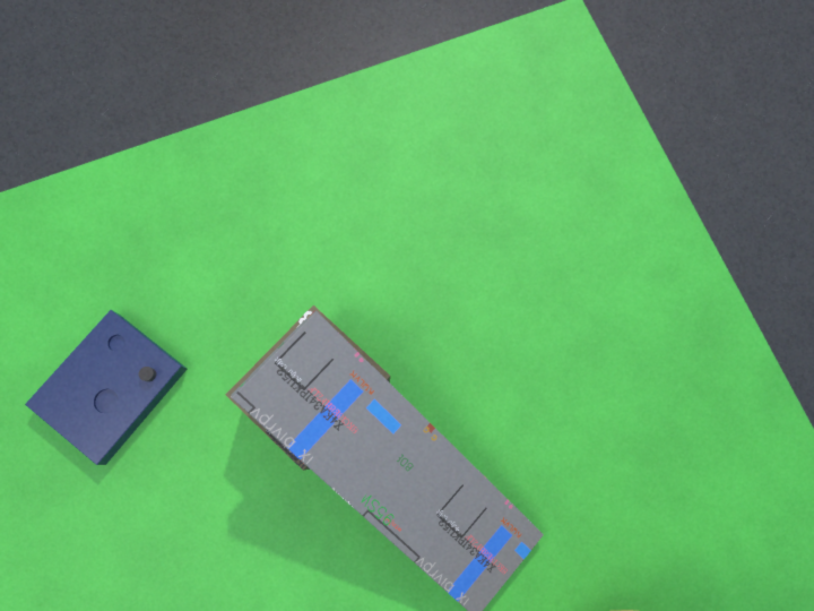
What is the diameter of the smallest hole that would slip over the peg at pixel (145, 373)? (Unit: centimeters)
1.0
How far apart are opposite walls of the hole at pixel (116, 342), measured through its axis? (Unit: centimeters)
1.2
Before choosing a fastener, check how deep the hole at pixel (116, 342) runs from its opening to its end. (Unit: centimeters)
0.3
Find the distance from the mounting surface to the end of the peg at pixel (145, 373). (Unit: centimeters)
0.7
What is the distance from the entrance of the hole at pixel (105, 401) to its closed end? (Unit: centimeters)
0.3
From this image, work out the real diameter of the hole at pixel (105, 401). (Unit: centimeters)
1.7
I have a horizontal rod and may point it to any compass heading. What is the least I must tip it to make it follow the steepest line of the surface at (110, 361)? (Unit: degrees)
0
